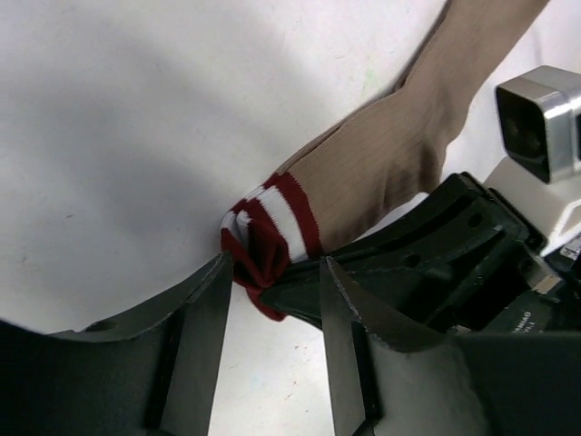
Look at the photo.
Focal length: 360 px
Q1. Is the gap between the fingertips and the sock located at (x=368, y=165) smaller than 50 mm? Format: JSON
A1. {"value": false}

